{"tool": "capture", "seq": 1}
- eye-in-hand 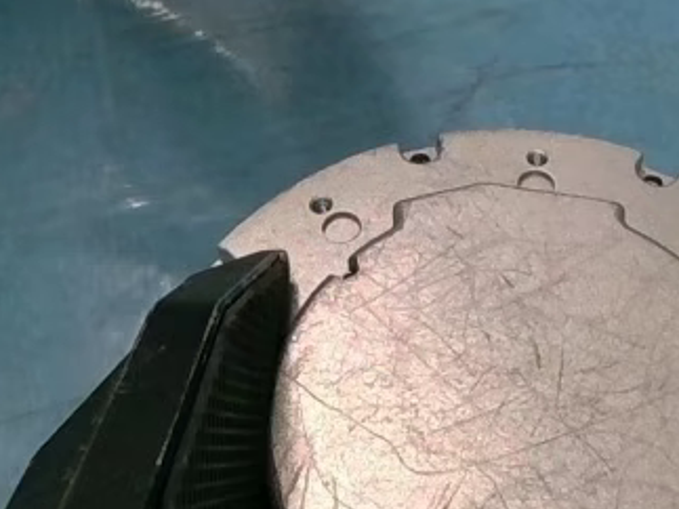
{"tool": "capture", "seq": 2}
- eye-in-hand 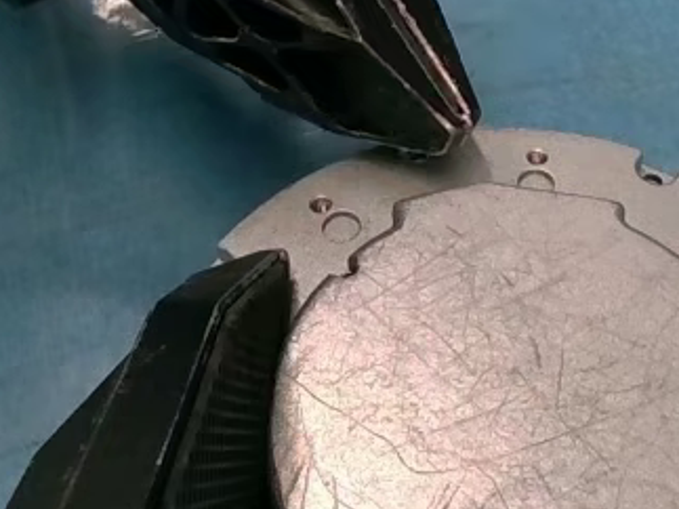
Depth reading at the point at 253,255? 9.8 centimeters
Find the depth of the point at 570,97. 17.3 centimeters
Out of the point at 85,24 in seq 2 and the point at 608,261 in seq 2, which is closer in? the point at 608,261 in seq 2
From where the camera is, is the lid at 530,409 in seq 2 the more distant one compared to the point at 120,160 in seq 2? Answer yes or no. no
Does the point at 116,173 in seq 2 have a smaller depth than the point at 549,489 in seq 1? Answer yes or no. no
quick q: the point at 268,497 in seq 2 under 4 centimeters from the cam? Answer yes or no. no
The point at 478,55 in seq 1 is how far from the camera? 18.4 centimeters
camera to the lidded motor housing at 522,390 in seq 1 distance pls 8.3 centimeters
